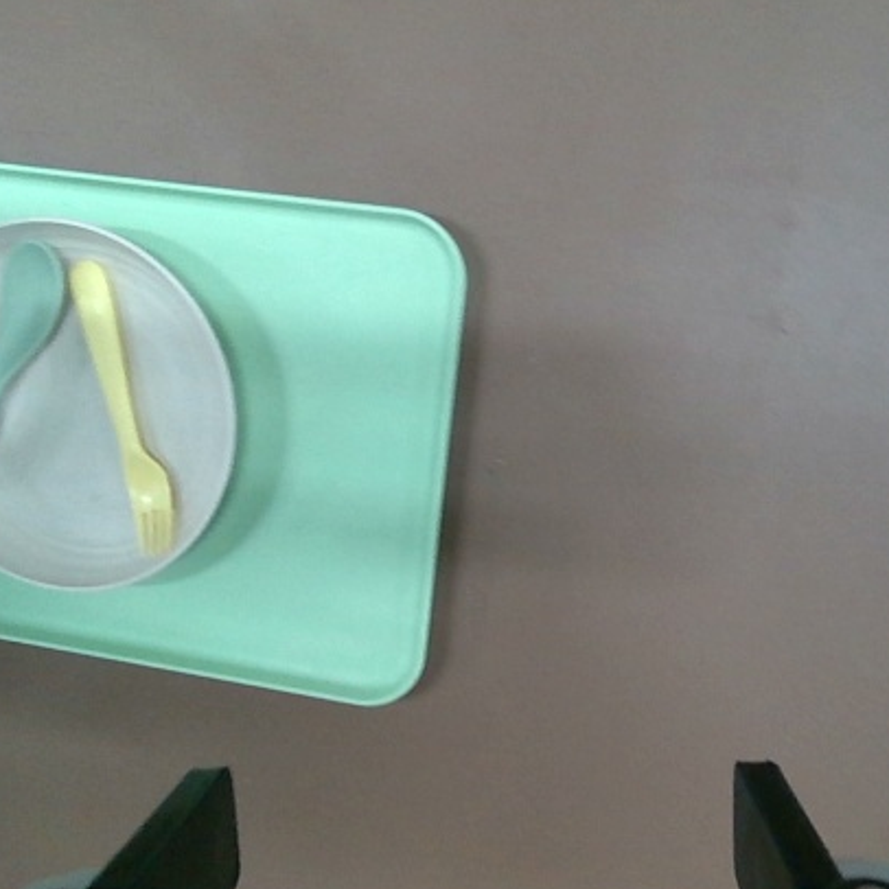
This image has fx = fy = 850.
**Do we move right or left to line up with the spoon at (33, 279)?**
Left

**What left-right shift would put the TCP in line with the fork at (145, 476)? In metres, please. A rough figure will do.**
Left: 0.20m

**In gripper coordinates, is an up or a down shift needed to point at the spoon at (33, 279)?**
Up

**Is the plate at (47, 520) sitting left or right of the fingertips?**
Left

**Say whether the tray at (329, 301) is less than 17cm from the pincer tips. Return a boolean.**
False

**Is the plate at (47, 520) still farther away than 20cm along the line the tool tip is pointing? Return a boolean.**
True

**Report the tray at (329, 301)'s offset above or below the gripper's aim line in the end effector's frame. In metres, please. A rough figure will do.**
Up: 0.11m

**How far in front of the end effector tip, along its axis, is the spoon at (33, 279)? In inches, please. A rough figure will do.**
12in

